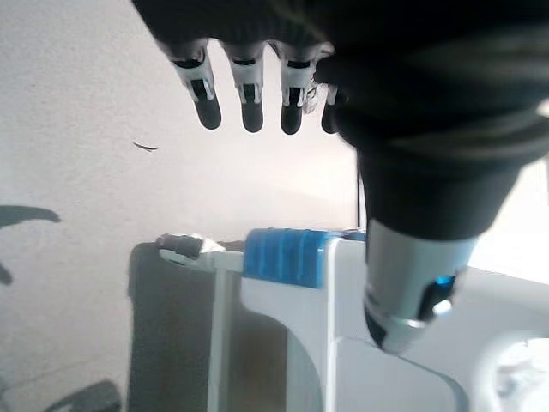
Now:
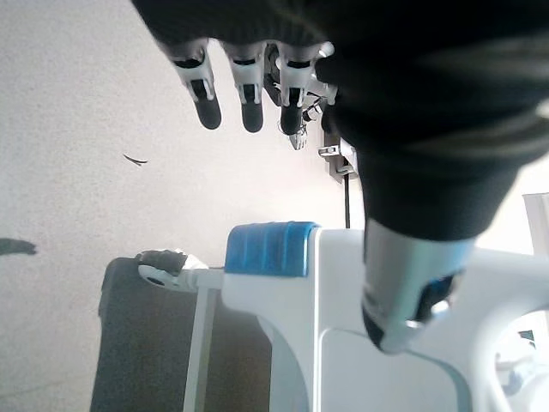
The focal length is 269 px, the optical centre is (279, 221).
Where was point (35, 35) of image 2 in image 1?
[29, 24]
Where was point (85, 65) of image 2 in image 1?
[83, 50]
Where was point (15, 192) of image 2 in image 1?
[35, 193]
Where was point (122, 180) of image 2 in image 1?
[134, 169]
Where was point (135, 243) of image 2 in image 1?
[153, 227]
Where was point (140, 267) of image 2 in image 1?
[161, 251]
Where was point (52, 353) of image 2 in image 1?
[90, 334]
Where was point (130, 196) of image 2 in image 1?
[144, 184]
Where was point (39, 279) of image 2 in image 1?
[70, 271]
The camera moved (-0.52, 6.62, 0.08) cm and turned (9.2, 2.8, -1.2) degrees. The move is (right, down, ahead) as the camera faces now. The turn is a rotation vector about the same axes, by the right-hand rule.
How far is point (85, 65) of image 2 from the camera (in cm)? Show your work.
Match in image 1: (83, 50)
Lens distortion: small
Without the rotation = (83, 50) rotated by (-9.2, -2.8, 1.2) degrees = (83, 97)
Disparity in y = 97 - 65 = 32 px
Pixels from centre = 97 - 221 = -124 px
Depth = (focal length * move down - pixels from centre * move ahead) / disparity = (269 * 6.62 - (-124) * 0.08) / 32 = (1780.78 - (-9.92)) / 32 = 1790.7 / 32 = 56.0 cm
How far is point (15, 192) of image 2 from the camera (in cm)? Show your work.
Match in image 1: (35, 193)
Lens distortion: small
Without the rotation = (35, 193) rotated by (-9.2, -2.8, 1.2) degrees = (12, 231)
Disparity in y = 231 - 192 = 39 px
Pixels from centre = 231 - 221 = 10 px
Depth = (focal length * move down - pixels from centre * move ahead) / disparity = (269 * 6.62 - 10 * 0.08) / 39 = (1780.78 - 0.8) / 39 = 1779.98 / 39 = 45.6 cm
